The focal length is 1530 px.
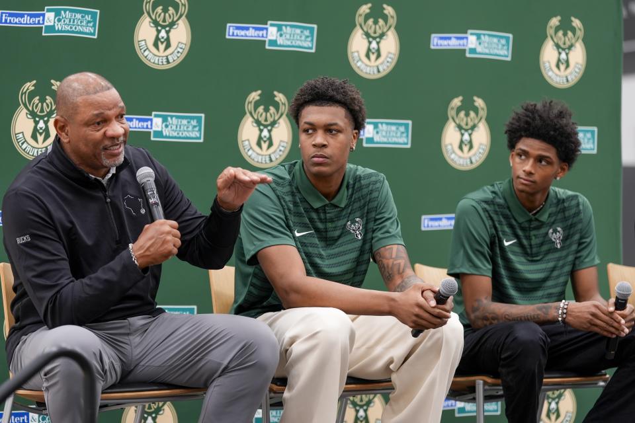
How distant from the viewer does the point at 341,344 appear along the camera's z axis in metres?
4.95

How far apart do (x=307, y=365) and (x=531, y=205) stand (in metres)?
2.14

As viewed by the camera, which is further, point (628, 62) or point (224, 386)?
point (628, 62)

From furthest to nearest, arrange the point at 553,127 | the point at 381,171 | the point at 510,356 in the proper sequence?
the point at 381,171, the point at 553,127, the point at 510,356

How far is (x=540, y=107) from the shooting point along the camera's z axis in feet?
22.5

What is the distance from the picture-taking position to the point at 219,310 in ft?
20.7

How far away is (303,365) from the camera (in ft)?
16.1

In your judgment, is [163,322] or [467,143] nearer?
[163,322]

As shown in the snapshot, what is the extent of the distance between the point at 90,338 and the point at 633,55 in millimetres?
5074

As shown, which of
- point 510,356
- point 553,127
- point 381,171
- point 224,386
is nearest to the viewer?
point 224,386

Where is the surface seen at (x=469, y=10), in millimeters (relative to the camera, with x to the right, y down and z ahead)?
(833, -1097, 8367)

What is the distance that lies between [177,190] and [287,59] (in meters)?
2.23

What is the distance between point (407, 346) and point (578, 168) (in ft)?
11.6

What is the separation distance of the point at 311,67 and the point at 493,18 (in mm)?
1183

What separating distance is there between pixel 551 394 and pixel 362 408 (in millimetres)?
1132

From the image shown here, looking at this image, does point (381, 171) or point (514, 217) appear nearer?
point (514, 217)

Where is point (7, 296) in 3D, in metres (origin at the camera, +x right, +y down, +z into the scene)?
(-1.12, 0.31, 5.52)

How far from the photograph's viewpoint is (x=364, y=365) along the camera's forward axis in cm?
543

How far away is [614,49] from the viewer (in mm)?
8758

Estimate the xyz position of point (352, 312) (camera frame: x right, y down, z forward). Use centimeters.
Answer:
(12, 35, 539)

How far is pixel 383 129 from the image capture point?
8.04 metres

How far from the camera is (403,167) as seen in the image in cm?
811

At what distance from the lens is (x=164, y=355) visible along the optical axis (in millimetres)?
4937
